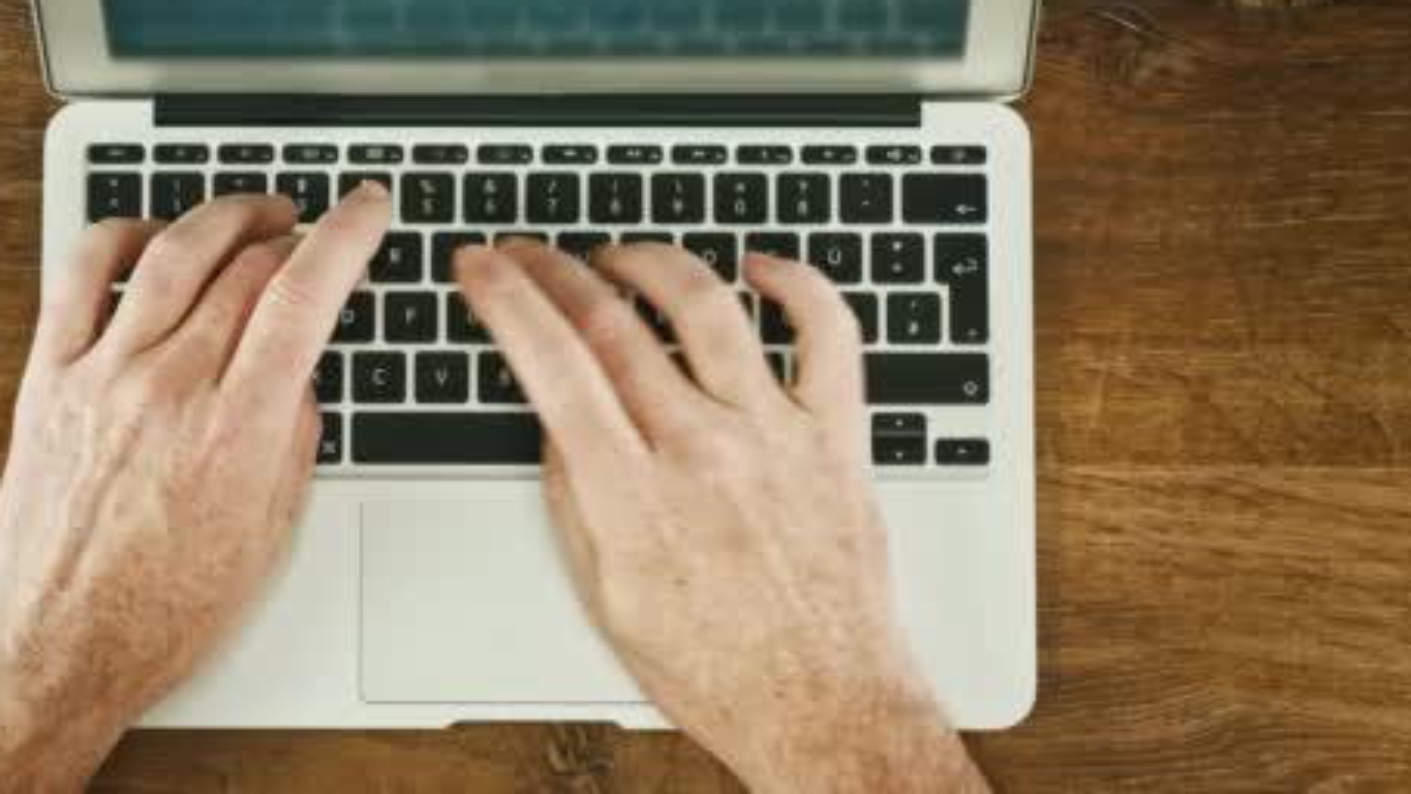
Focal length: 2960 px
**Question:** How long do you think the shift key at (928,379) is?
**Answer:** Along its longest axis, the shift key at (928,379) measures 36 mm.

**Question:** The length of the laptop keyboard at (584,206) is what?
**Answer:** The maximum extent of the laptop keyboard at (584,206) is roughly 273 mm.

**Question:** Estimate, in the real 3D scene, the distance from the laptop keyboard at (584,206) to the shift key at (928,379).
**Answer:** The direct distance between the laptop keyboard at (584,206) and the shift key at (928,379) works out to 117 mm.

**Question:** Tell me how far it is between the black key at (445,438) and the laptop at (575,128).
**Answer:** The laptop at (575,128) lies at a distance from the black key at (445,438) of about 102 mm.

